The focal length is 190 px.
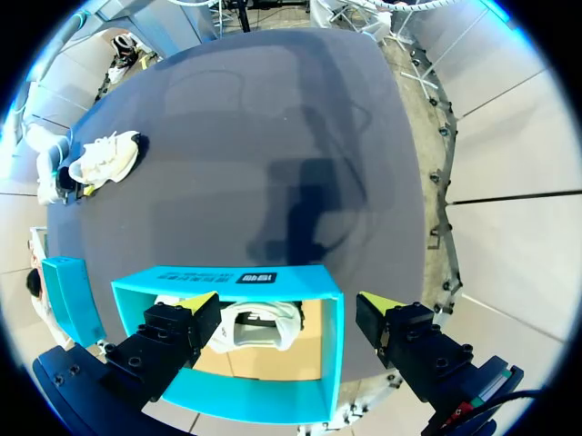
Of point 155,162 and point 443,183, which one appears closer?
point 155,162

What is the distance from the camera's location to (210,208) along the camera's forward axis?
34.8 cm

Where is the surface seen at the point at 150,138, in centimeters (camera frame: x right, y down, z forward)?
(-34.5, -20.9, 35.1)

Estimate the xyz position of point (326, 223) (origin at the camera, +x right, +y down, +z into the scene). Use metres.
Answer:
(0.066, 0.002, 0.344)

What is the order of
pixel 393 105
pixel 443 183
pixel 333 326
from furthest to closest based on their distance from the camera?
pixel 443 183, pixel 393 105, pixel 333 326

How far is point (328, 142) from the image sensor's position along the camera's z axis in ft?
1.126

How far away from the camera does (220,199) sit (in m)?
0.348

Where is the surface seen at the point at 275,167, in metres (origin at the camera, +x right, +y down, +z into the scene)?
(-0.027, -0.102, 0.346)

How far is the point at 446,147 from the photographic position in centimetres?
105.6

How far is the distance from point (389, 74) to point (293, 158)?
0.370 m

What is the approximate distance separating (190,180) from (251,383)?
47.9 cm

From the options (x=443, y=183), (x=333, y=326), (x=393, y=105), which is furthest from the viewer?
(x=443, y=183)

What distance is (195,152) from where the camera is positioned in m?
0.348

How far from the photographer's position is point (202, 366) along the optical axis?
34.4 centimetres

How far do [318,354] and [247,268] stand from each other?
245 millimetres

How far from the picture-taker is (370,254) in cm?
34.2

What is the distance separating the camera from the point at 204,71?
34.6 cm

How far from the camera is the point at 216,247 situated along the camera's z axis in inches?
13.72

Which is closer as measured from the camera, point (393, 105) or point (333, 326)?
point (333, 326)

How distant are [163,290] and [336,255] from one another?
29.5 centimetres

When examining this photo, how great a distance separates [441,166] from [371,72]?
1.166 metres

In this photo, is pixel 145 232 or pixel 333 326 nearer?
pixel 333 326

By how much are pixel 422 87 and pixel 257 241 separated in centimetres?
185.5
